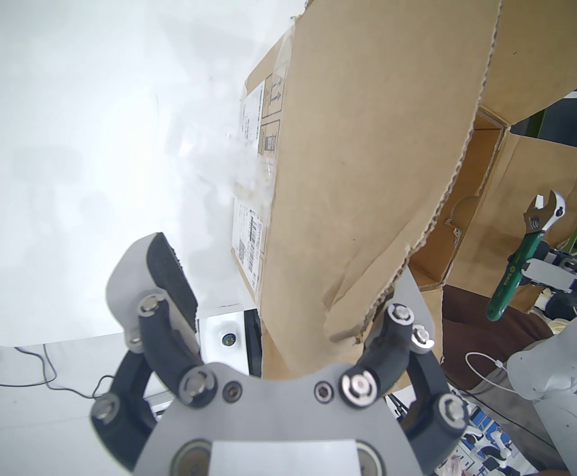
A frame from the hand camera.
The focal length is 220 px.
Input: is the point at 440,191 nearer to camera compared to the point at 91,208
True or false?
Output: True.
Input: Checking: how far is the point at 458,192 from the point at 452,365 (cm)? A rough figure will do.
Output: 72 centimeters.
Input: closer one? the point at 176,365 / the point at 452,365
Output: The point at 176,365.
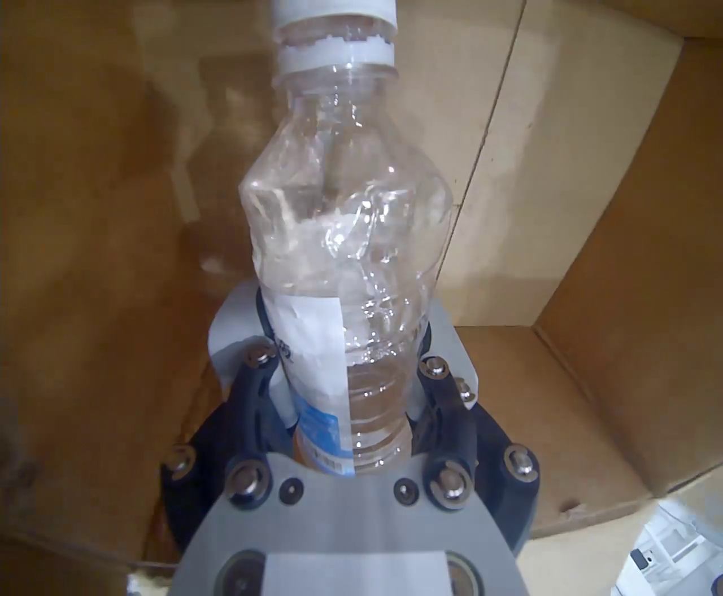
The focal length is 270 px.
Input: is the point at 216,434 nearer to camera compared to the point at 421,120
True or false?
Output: True.
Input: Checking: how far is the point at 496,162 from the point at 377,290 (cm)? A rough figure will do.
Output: 15 centimeters.
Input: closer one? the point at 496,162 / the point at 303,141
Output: The point at 303,141.
